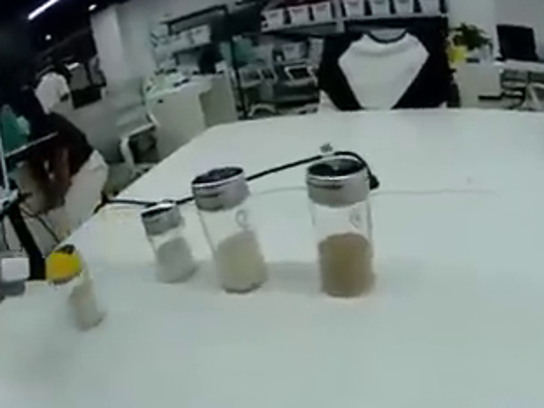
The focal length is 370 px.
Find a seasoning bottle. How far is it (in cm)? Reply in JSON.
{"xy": [222, 192], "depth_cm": 33.0}
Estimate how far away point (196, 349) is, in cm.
32.5
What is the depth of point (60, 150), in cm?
169.6
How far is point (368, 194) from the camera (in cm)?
31.6
